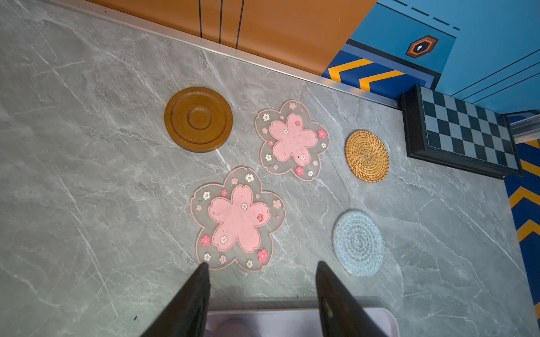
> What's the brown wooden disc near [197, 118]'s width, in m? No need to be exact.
0.11
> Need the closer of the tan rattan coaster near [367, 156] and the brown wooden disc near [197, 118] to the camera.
brown wooden disc
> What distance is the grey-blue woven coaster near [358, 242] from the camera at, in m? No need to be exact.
0.34
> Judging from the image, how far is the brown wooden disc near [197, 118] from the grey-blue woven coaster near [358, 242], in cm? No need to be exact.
35
